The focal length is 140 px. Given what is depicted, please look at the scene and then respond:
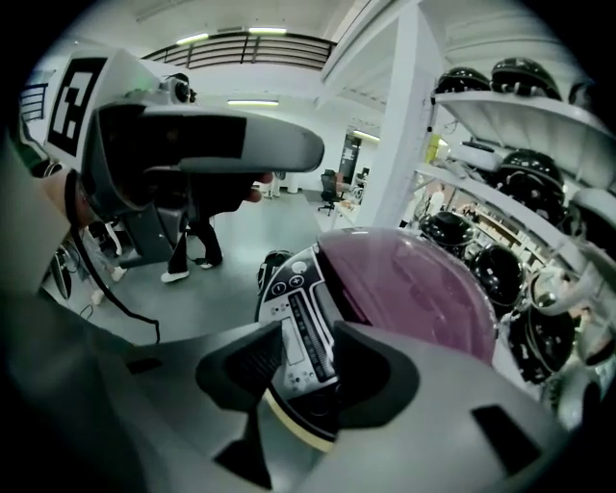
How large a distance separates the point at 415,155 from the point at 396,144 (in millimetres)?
129

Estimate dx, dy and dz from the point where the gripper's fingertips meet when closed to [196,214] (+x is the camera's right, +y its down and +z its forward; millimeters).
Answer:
(-107, -88, 20)

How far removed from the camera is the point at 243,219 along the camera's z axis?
2.422 metres

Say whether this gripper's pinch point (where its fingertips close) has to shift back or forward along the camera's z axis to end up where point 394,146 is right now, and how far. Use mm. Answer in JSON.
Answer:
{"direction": "forward", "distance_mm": 561}

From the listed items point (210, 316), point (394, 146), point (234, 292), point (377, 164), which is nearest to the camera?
point (394, 146)

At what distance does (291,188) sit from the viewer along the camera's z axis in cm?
400.5

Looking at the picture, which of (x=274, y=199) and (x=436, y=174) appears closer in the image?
(x=436, y=174)

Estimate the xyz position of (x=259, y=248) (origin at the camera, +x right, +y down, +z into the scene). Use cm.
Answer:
(-64.8, 0.9, 188.3)

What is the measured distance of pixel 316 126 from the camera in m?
3.248

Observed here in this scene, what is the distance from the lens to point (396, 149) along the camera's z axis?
2.161 ft

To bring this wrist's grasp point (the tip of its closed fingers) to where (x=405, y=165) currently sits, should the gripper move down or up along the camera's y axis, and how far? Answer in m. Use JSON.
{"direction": "up", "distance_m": 0.542}

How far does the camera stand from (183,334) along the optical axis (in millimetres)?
871

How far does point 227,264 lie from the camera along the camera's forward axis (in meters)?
1.548

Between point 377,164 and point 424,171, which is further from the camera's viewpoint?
point 377,164

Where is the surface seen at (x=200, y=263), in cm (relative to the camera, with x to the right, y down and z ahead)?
(-122.7, 17.3, 144.1)

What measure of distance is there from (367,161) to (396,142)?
470.1 cm

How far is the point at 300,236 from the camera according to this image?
2.341m

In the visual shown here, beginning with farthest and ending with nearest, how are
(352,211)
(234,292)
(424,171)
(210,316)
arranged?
(352,211)
(234,292)
(210,316)
(424,171)

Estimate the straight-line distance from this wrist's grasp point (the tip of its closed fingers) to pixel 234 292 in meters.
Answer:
1.459

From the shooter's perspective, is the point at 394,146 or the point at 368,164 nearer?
the point at 394,146

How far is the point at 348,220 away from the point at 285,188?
314.2cm

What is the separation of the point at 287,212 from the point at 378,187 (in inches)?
91.20

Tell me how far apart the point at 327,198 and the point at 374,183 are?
3.016m

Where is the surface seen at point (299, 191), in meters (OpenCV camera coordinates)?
(-0.248, -1.750, 4.273)

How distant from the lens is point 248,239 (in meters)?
2.002

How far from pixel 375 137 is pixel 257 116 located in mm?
5622

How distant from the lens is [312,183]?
164.08 inches
